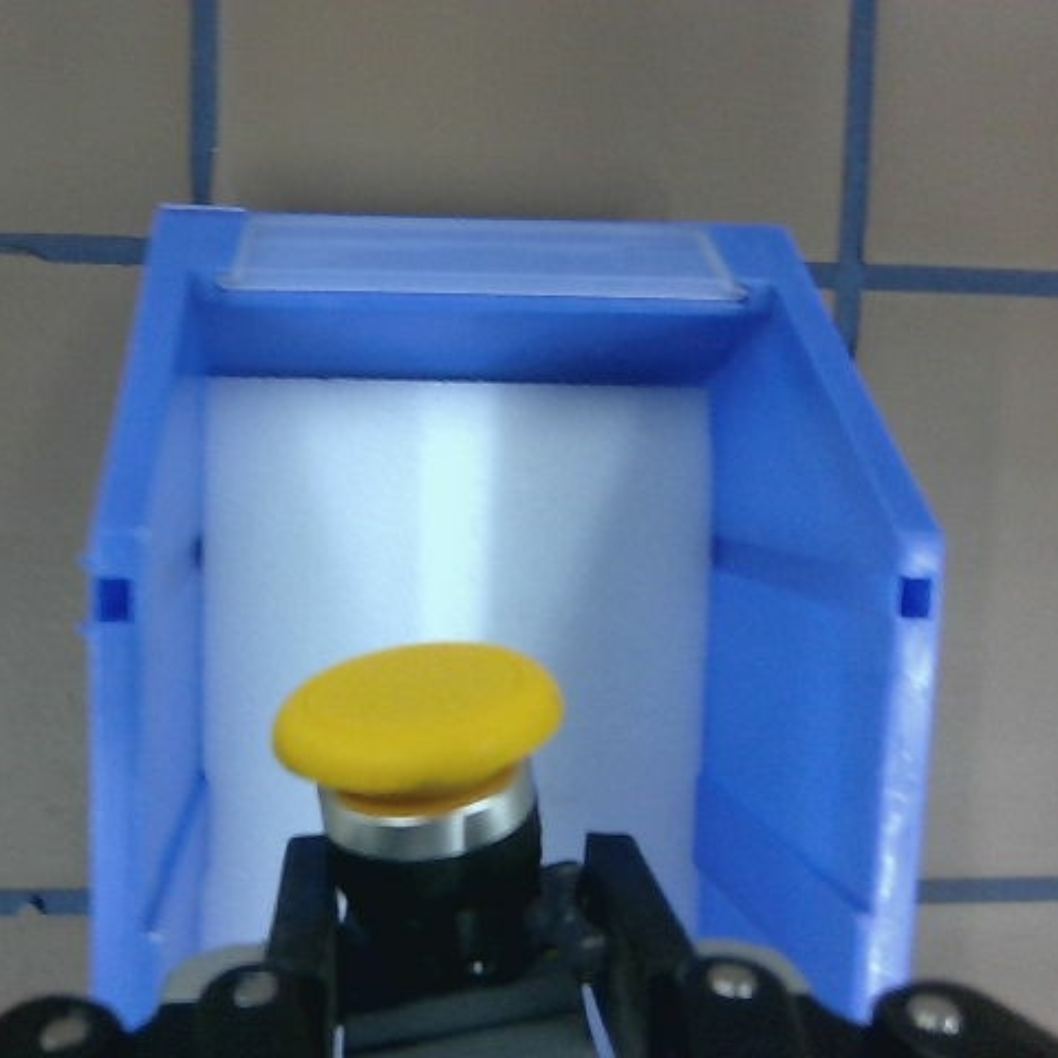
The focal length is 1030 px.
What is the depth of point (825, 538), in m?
0.28
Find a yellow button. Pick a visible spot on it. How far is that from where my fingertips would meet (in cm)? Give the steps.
Where the fingertips would meet: at (461, 898), depth ≈ 16.0 cm
Yellow button: at (428, 721), depth ≈ 14.3 cm
Forward = object depth − fingertip depth = 14.3 − 16.0 = -1.7 cm
Right of the fingertips ≈ -0.6 cm
Down from the fingertips ≈ -3.1 cm
Distance = √(forward² + right² + down²) = √((-1.7)² + (-0.6)² + (-3.1)²) = 3.6 cm
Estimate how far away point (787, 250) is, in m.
0.32
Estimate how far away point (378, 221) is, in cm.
31.8
